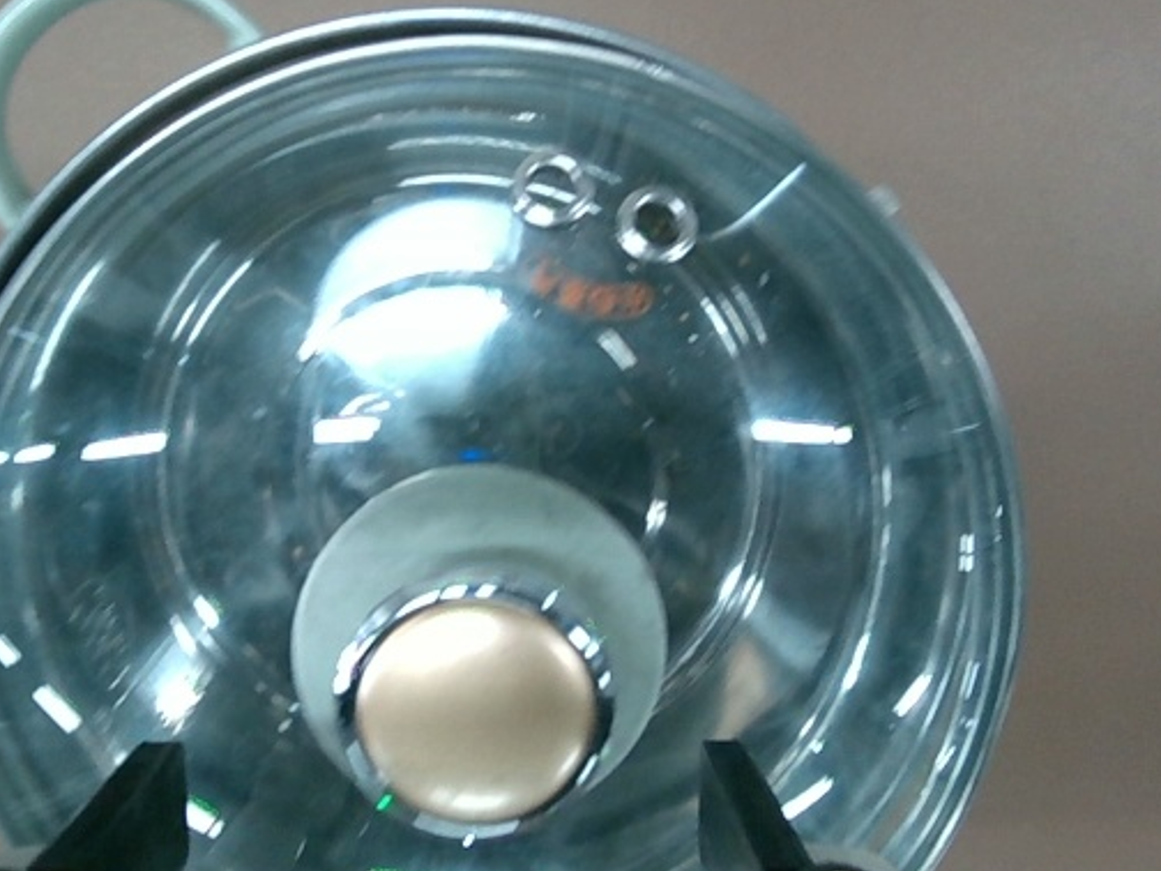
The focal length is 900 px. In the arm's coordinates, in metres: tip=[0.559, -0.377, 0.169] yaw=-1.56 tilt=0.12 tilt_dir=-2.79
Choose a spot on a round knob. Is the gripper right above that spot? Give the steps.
Round knob: pixel (475, 697)
Where the gripper would land: (444, 762)
Gap right in the image ≈ 0.006 m
Gap up in the image ≈ 0.024 m
Image right, in the arm's axes = (cos(yaw), sin(yaw)) = (cos(-1.56), sin(-1.56)) = (0.011, -1.000)
Image up, in the arm's axes = (-sin(yaw), cos(yaw)) = (1.000, 0.011)
Move = gap right * image right + gap up * image up = 0.006 * (0.011, -1.000) + 0.024 * (1.000, 0.011) = (0.024, -0.006) m
New position = tip + move = (0.559, -0.377) + (0.024, -0.006) = (0.583, -0.383) m
Distance to move = sqrt(0.024^2 + (-0.006)^2) = 0.025 m
Lined up (within 0.02 m)? 0.025 >= 0.02, so no
